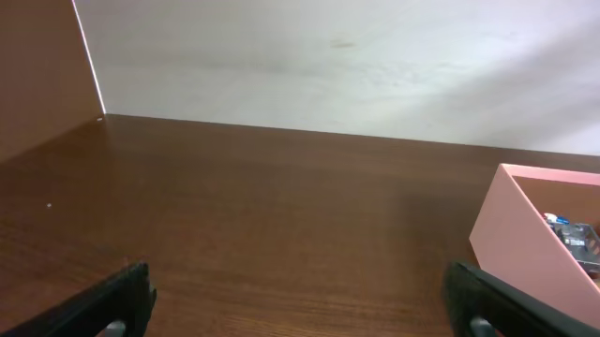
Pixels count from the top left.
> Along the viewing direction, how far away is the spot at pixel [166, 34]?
58.3cm.
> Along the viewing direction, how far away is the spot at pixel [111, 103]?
67.6cm.
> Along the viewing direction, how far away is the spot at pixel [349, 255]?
33.2cm.
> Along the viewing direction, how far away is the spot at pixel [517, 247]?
26.1cm.
